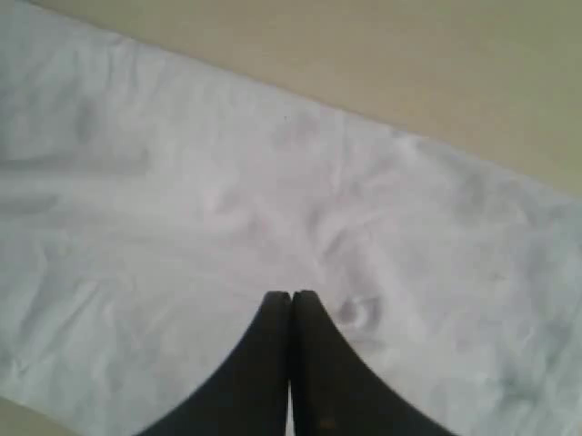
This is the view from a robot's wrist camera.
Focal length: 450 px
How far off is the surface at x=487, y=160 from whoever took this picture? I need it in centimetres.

Somewhere near 27.7 centimetres.

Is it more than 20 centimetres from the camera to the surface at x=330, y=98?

yes

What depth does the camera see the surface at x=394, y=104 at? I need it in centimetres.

28.6 centimetres or so.

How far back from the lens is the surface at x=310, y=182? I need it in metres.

Roughly 0.281 metres from the viewpoint.

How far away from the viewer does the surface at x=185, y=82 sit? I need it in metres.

I'd say 0.297 metres.

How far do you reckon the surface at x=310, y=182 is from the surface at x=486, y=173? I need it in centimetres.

About 10.7 centimetres.

